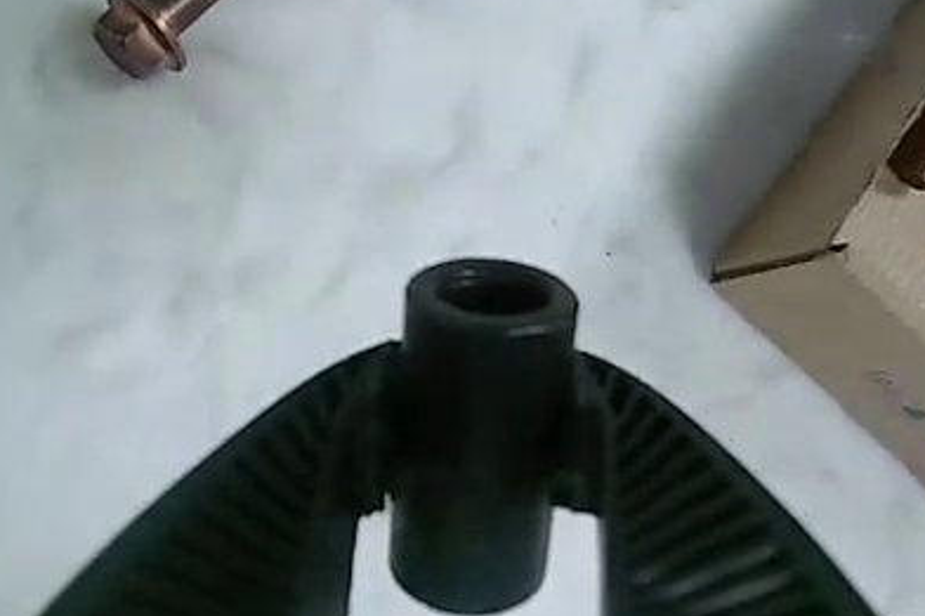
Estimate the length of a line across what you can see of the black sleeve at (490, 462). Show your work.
Actual span ≈ 4.3 cm
Edges: (490, 260), (490, 614)
Span in pixels = 614 - 260 = 354 px
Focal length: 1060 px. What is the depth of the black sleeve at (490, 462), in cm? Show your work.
Depth = focal length × actual span / span in pixels = 1060 × 4.3 / 354 = 12.9 cm
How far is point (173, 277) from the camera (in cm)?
21.5
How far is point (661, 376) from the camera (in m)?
0.241
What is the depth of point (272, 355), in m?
0.218
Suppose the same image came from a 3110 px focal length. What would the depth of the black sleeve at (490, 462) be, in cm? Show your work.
Depth = focal length × actual span / span in pixels = 3110 × 4.3 / 354 = 37.8 cm
